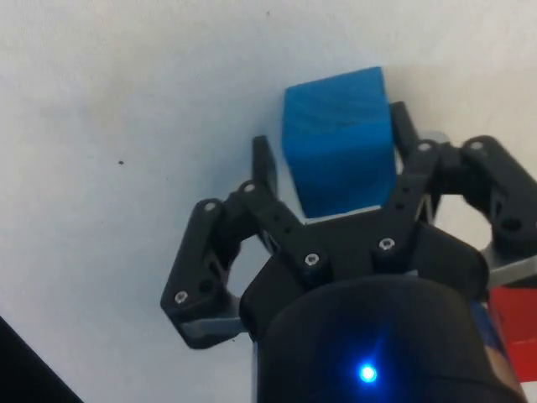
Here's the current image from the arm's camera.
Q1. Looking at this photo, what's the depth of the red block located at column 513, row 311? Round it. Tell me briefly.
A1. Looks like 13 in.

